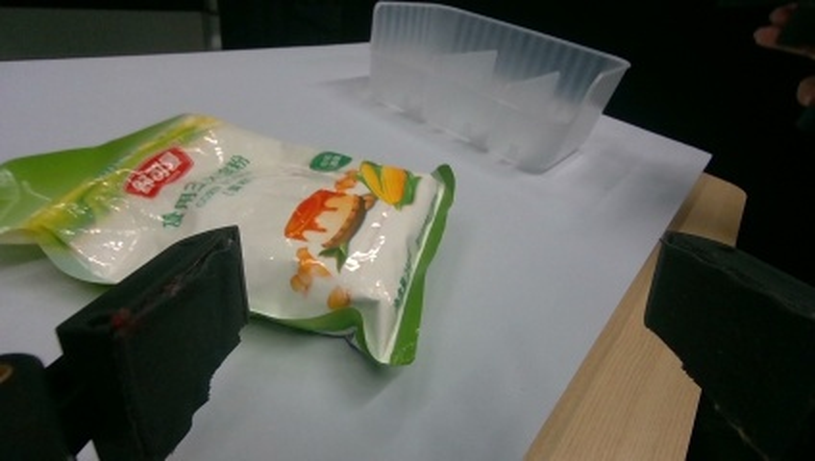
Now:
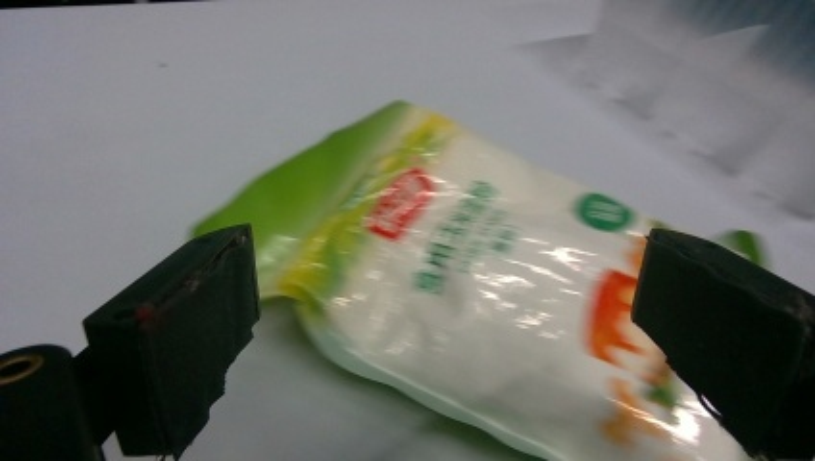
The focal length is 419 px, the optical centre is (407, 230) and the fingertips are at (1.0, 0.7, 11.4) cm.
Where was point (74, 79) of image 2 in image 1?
out of view
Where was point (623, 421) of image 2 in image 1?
[303, 272]
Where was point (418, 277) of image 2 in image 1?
[163, 218]
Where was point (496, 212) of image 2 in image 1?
[243, 172]
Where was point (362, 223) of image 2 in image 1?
[116, 186]
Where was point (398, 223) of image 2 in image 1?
[153, 186]
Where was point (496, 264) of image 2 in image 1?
[228, 198]
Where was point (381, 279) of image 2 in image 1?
[129, 222]
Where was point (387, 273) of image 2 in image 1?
[136, 217]
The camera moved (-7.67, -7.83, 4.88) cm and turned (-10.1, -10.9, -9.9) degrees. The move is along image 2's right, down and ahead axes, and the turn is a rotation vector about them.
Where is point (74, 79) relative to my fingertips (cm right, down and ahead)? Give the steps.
Same point in image 1: out of view, so can't triangulate
Estimated depth ≈ 24.0 cm
Right of the camera ≈ -19.4 cm
Down from the camera ≈ -8.8 cm
From the fingertips = (right, down, depth) - fingertips = (-19.4, -8.8, 24.0) - (1.0, 0.7, 11.4) = (-20.4, -9.5, 12.6) cm
Between the fingers? no
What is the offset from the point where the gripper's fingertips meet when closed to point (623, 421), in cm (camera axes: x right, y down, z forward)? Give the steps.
Same point in image 1: (303, 272)
Lens distortion: small
Without the rotation = (303, 272) rotated by (10.1, 10.9, 9.9) degrees = (385, 187)
Shift in x = 385 - 623 = -238 px
Pixels from centre = 385 - 407 = -22 px
Depth = (focal length × move right - pixels from centre × move ahead) / shift = (419 × (-7.67) - (-22) × 4.88) / (-238) = (-3213.73 - (-107.36)) / (-238) = -3106.37 / (-238) = 13.1 cm
Right of the camera = (x - centre x) × depth / focal length = (623 - 407) × 13.1 / 419 = 6.8 cm
Down from the camera = (y - centre y) × depth / focal length = (421 - 230) × 13.1 / 419 = 6.0 cm
From the fingertips = (right, down, depth) - fingertips = (6.8, 6.0, 13.1) - (1.0, 0.7, 11.4) = (5.8, 5.3, 1.7) cm
Between the fingers? no
